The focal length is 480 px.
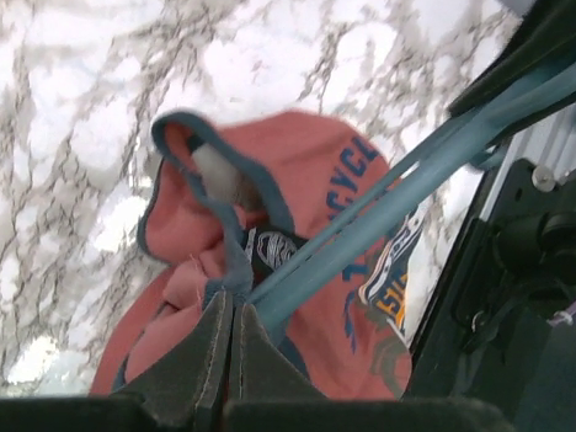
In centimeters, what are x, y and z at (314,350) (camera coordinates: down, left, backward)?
(9.7, -1.9, -34.5)

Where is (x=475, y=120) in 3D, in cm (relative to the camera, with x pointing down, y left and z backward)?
(-3.3, -6.6, -17.5)

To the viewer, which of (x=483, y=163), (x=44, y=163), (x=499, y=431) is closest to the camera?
(x=499, y=431)

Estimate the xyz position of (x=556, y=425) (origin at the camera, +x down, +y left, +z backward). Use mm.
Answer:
(214, -275, -491)

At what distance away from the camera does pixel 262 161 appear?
36.4 cm

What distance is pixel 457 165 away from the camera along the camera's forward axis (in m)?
0.171

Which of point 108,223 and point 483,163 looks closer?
point 483,163

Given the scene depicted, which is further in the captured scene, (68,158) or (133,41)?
(133,41)

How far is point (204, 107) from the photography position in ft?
1.422

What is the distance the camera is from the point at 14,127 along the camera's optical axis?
1.229ft

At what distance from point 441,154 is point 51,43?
36.0cm

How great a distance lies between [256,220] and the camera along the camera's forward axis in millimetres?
348

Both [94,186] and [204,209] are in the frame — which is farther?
[94,186]

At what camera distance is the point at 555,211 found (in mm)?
416

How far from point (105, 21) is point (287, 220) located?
0.246m

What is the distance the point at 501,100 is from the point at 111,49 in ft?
1.125

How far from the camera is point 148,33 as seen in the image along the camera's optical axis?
429 millimetres

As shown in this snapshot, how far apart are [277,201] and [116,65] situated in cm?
19.5

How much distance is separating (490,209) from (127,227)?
36.7 cm

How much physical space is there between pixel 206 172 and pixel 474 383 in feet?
1.074

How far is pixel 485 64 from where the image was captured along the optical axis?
55.5cm

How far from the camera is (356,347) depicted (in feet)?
1.147

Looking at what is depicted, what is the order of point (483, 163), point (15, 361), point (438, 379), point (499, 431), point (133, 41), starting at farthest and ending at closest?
point (438, 379) > point (133, 41) > point (15, 361) > point (483, 163) > point (499, 431)
